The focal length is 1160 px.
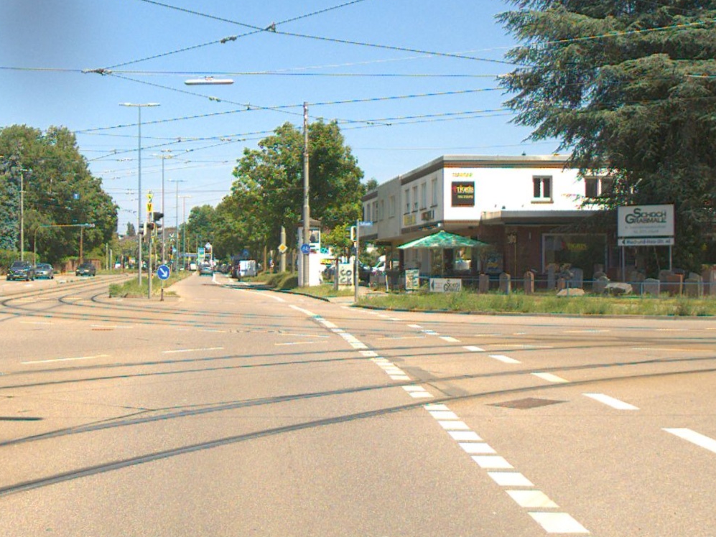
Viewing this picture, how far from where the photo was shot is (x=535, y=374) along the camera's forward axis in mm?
16812

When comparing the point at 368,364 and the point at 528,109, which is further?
the point at 528,109

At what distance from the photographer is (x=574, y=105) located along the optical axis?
52.7 m

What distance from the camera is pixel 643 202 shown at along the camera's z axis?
1988 inches

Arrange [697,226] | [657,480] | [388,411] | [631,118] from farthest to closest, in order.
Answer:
1. [697,226]
2. [631,118]
3. [388,411]
4. [657,480]

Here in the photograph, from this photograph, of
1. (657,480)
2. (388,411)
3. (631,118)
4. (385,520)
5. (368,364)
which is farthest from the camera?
(631,118)

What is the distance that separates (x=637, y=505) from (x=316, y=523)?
2223 mm

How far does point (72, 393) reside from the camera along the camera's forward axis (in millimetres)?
13508

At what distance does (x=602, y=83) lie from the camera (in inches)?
1890

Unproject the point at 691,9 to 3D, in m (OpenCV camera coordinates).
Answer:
(13.39, -9.97, 48.28)

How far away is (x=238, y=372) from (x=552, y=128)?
114ft

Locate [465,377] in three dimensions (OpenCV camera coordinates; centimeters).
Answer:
(146, 143, 1622)

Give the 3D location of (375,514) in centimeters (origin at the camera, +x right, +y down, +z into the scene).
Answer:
(11, 149, 743)

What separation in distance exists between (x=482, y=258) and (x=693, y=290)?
43.8ft

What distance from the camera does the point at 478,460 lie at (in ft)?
30.7

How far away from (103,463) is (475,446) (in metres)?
3.19

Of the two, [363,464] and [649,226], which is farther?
[649,226]

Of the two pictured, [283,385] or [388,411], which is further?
[283,385]

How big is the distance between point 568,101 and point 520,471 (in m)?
45.0

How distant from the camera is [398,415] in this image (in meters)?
12.1

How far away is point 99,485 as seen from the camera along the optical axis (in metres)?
7.94

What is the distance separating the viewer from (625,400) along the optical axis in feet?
44.9

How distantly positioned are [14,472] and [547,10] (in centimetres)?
4250
